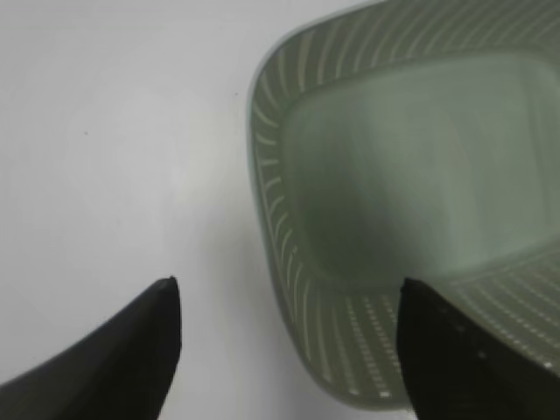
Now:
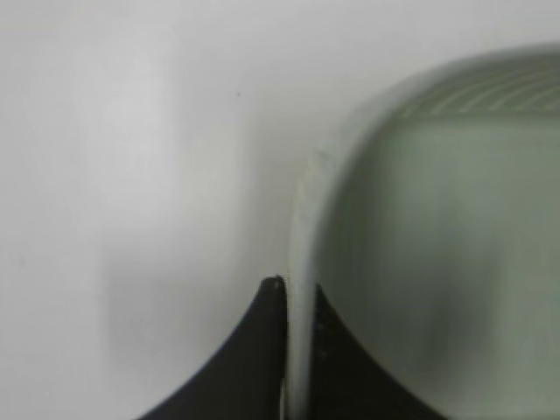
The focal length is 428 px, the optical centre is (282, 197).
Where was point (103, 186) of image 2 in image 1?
[181, 170]
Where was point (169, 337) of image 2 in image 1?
[236, 262]
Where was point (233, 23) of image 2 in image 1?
[244, 58]
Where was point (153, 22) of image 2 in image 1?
[198, 66]
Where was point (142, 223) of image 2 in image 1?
[208, 190]
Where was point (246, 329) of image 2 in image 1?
on the gripper
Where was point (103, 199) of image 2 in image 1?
[182, 178]
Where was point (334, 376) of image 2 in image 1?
on the gripper
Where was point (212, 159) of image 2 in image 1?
[244, 142]
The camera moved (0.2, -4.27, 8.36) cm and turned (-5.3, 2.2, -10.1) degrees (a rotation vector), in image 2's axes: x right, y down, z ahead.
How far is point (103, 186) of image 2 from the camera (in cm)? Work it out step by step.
In image 1: (181, 170)
Lens distortion: small
With the camera's turn undone = (181, 170) rotated by (5.3, -2.2, 10.1) degrees = (172, 110)
Parallax in y = 110 - 186 = -76 px
Pixels from centre = 110 - 197 = -87 px
Depth = (focal length × move down - pixels from centre × move ahead) / parallax = (428 × (-4.27) - (-87) × 8.36) / (-76) = (-1827.56 - (-727.32)) / (-76) = -1100.24 / (-76) = 14.5 cm
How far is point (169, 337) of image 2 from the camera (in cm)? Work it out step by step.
In image 1: (236, 262)
Lens distortion: small
With the camera's turn undone = (236, 262) rotated by (5.3, -2.2, 10.1) degrees = (213, 212)
Parallax in y = 212 - 337 = -125 px
Pixels from centre = 212 - 197 = 15 px
Depth = (focal length × move down - pixels from centre × move ahead) / parallax = (428 × (-4.27) - 15 × 8.36) / (-125) = (-1827.56 - 125.4) / (-125) = -1952.96 / (-125) = 15.6 cm
